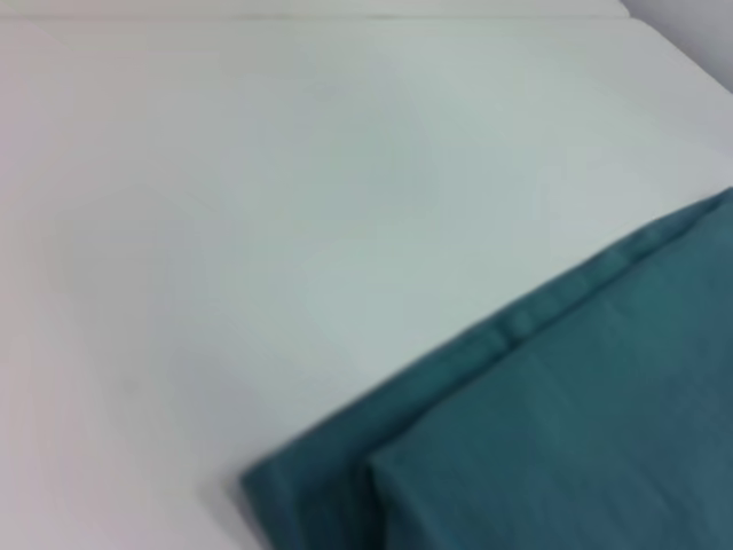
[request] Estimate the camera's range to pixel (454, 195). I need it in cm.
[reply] ~44.4cm.
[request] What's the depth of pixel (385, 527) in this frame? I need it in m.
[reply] ~0.266m.
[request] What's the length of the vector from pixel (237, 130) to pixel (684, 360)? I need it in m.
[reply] ~0.298m.
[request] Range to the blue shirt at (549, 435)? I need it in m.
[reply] ~0.334m.
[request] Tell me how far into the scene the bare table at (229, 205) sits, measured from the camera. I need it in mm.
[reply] ~352mm.
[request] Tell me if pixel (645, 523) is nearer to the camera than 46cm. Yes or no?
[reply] Yes.
